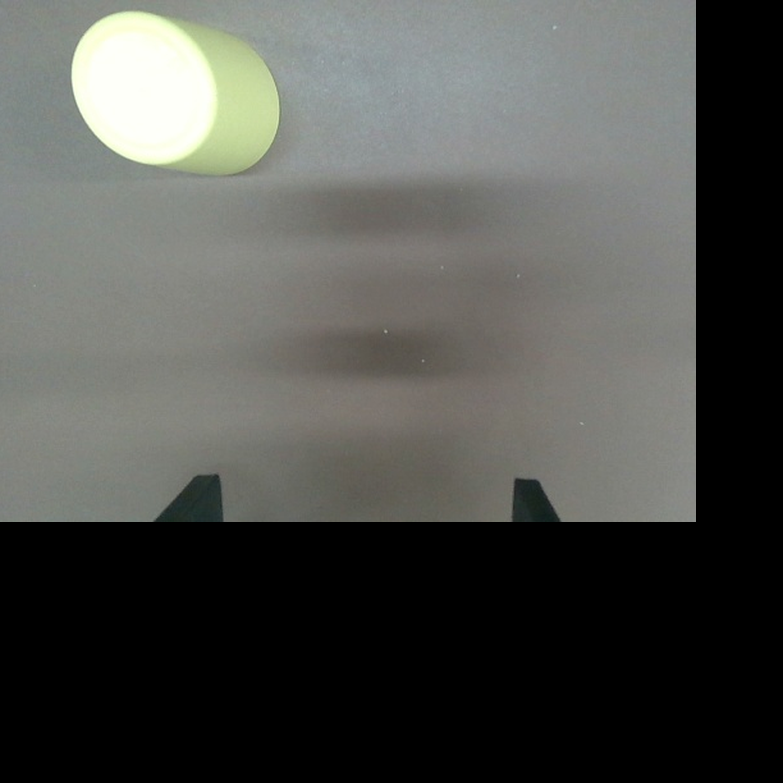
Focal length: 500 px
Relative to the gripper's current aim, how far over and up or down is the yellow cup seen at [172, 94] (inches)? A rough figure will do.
left 3, then up 6
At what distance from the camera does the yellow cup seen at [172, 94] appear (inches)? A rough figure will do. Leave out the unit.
8
